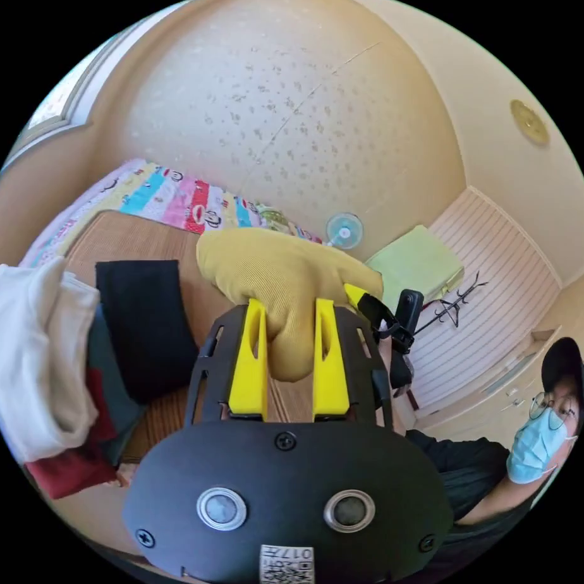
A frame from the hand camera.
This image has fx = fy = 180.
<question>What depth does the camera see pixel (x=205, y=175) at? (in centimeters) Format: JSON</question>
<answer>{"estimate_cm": 133.4}</answer>
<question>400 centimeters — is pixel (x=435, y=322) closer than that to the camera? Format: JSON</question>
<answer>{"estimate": true}</answer>
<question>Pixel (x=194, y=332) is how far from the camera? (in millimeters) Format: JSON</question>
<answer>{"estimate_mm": 505}</answer>
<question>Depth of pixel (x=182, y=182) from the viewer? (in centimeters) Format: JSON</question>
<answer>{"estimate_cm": 112.7}</answer>
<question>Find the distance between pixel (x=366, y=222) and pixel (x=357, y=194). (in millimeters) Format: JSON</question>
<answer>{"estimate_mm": 495}</answer>
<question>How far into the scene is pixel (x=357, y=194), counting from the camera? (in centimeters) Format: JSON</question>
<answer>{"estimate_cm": 191.9}</answer>
